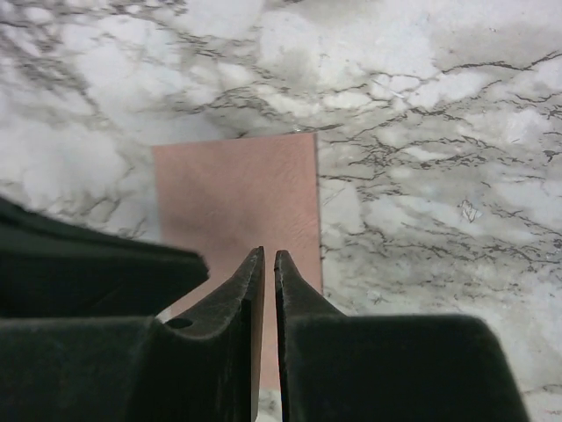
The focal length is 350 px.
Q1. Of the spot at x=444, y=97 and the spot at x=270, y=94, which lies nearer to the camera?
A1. the spot at x=444, y=97

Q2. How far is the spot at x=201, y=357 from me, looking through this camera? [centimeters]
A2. 5.2 cm

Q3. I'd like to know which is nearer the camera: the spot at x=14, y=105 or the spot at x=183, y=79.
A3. the spot at x=183, y=79

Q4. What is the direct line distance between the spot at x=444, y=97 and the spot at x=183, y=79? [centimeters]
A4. 14.8 cm

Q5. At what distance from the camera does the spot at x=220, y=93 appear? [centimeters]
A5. 20.4 cm

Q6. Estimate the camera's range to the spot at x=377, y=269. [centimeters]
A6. 19.5 cm

